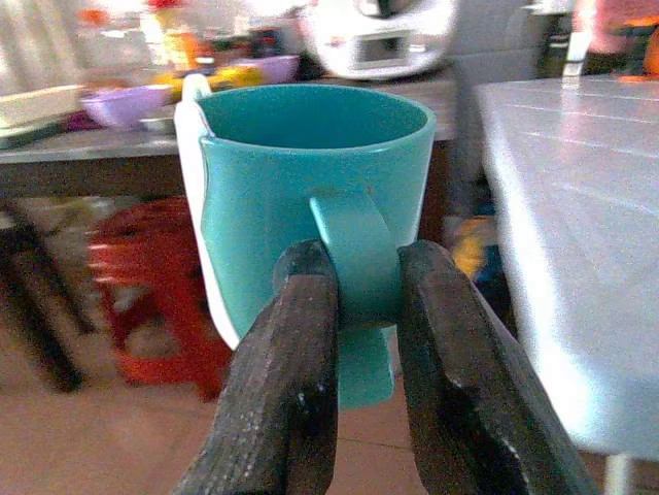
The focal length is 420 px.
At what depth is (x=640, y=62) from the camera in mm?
617

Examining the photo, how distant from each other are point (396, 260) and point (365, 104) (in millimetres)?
100

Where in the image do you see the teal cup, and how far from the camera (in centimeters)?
[309, 197], 10.3 centimeters

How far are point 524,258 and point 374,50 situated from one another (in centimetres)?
73.2

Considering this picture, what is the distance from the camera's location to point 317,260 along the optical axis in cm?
8.8

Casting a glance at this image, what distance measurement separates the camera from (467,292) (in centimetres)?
7.4

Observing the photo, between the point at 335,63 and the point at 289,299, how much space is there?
0.897m

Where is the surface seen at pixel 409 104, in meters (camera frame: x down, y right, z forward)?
(-0.050, 0.030, 0.153)

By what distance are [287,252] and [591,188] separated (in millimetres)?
287

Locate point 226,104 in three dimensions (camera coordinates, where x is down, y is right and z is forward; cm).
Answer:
(-5.2, -4.0, 16.1)

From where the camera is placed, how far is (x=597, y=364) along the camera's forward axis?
6.34 inches

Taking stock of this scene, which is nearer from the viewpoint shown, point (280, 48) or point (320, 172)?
point (320, 172)

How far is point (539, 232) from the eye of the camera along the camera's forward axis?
0.806ft

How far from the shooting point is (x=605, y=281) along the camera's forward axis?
191mm

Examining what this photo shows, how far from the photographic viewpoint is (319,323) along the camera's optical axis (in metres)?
0.068

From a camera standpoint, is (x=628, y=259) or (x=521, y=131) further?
(x=521, y=131)

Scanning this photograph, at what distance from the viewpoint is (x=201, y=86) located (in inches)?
6.23
